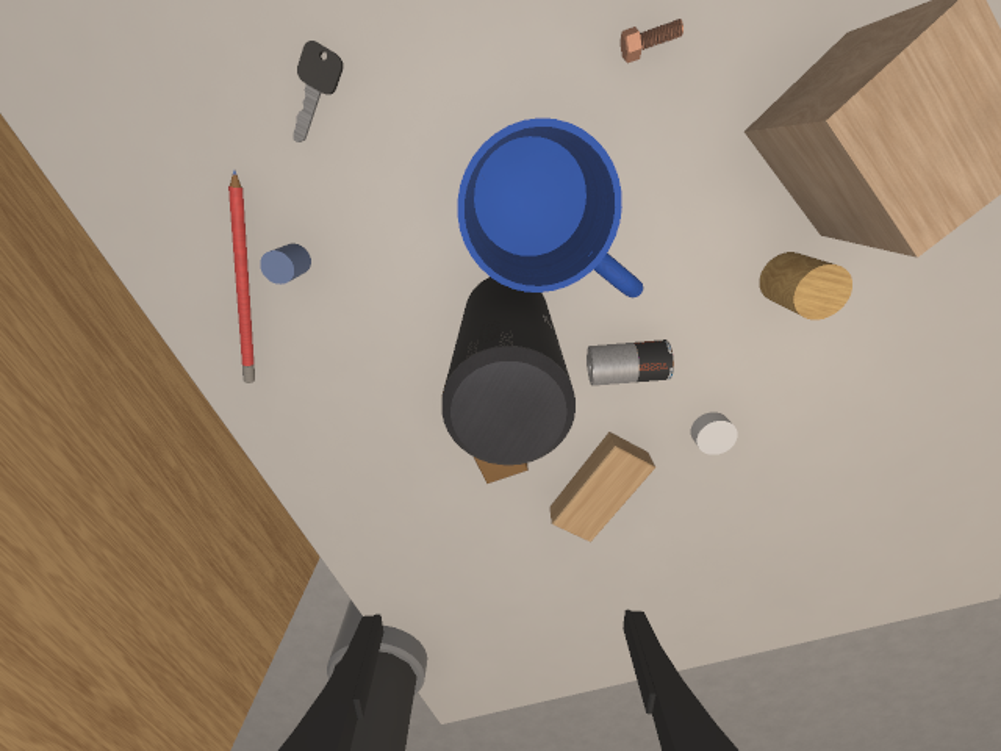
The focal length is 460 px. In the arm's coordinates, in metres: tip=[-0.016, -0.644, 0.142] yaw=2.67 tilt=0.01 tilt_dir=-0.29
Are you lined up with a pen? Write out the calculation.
Pen: pixel (241, 277)
Spot straight below the gripper: (503, 426)
Offset right in the picture ≈ -0.160 m
Offset up in the picture ≈ 0.032 m
Picture right, in the arm's axes = (cos(yaw), sin(yaw)) = (cos(2.67), sin(2.67)) = (-0.891, 0.454)
Picture up, in the arm's axes = (-sin(yaw), cos(yaw)) = (-0.454, -0.891)
Move = offset right * picture right + offset up * picture up = -0.160 * (-0.891, 0.454) + 0.032 * (-0.454, -0.891) = (0.128, -0.101) m
Goal = tip + move = (-0.016, -0.644) + (0.128, -0.101) = (0.112, -0.745) m
Distance to move = sqrt(0.128^2 + (-0.101)^2) = 0.163 m
Lined up (within 0.02 m)? 0.163 >= 0.02, so no
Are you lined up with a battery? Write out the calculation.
Battery: pixel (629, 362)
Spot straight below the gripper: (503, 426)
Offset right in the picture ≈ 0.078 m
Offset up in the picture ≈ -0.021 m (measured parallel to the ground, though from here the point appears above the landing spot)
Picture right, in the arm's axes = (cos(yaw), sin(yaw)) = (cos(2.67), sin(2.67)) = (-0.891, 0.454)
Picture up, in the arm's axes = (-sin(yaw), cos(yaw)) = (-0.454, -0.891)
Move = offset right * picture right + offset up * picture up = 0.078 * (-0.891, 0.454) + (-0.021) * (-0.454, -0.891) = (-0.060, 0.054) m
Goal = tip + move = (-0.016, -0.644) + (-0.060, 0.054) = (-0.076, -0.590) m
Distance to move = sqrt((-0.060)^2 + 0.054^2) = 0.081 m
Lined up (within 0.02 m)? 0.081 >= 0.02, so no
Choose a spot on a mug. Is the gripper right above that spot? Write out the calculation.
Mug: pixel (543, 208)
Spot straight below the gripper: (503, 426)
Offset right in the picture ≈ 0.024 m
Offset up in the picture ≈ 0.069 m
Picture right, in the arm's axes = (cos(yaw), sin(yaw)) = (cos(2.67), sin(2.67)) = (-0.891, 0.454)
Picture up, in the arm's axes = (-sin(yaw), cos(yaw)) = (-0.454, -0.891)
Move = offset right * picture right + offset up * picture up = 0.024 * (-0.891, 0.454) + 0.069 * (-0.454, -0.891) = (-0.053, -0.051) m
Goal = tip + move = (-0.016, -0.644) + (-0.053, -0.051) = (-0.069, -0.695) m
Distance to move = sqrt((-0.053)^2 + (-0.051)^2) = 0.074 m
Lined up (within 0.02 m)? 0.074 >= 0.02, so no
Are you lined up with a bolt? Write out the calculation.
Bolt: pixel (648, 38)
Spot straight below the gripper: (503, 426)
Offset right in the picture ≈ 0.074 m
Offset up in the picture ≈ 0.149 m
Picture right, in the arm's axes = (cos(yaw), sin(yaw)) = (cos(2.67), sin(2.67)) = (-0.891, 0.454)
Picture up, in the arm's axes = (-sin(yaw), cos(yaw)) = (-0.454, -0.891)
Move = offset right * picture right + offset up * picture up = 0.074 * (-0.891, 0.454) + 0.149 * (-0.454, -0.891) = (-0.134, -0.099) m
Goal = tip + move = (-0.016, -0.644) + (-0.134, -0.099) = (-0.150, -0.743) m
Distance to move = sqrt((-0.134)^2 + (-0.099)^2) = 0.167 m
Lined up (within 0.02 m)? 0.167 >= 0.02, so no
